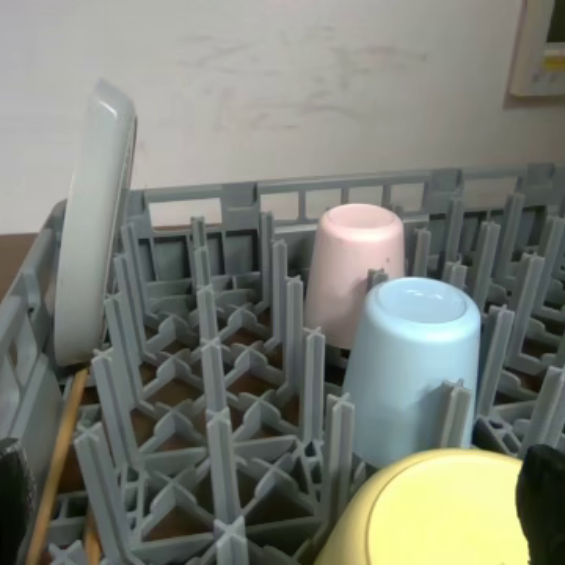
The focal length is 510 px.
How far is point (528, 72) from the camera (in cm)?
58.4
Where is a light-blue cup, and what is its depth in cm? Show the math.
Position in the image: (413, 353)
Edges: (346, 368), (476, 378)
Apparent size = sqrt((476 - 346)^2 + (378 - 368)^2) = 130 px
Physical size ≈ 6.3 cm
Distance = focal length * physical size / apparent size = 510 * 6.3 / 130 = 24.7 cm
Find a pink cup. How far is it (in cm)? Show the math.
Position in the image: (358, 236)
Edges: (345, 347), (367, 204)
Apparent size = sqrt((367 - 345)^2 + (347 - 204)^2) = 145 px
Physical size ≈ 10.1 cm
Distance = focal length * physical size / apparent size = 510 * 10.1 / 145 = 35.5 cm
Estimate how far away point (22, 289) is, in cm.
30.4
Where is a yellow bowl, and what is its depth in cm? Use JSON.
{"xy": [430, 512], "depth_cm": 17.2}
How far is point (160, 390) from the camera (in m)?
0.346
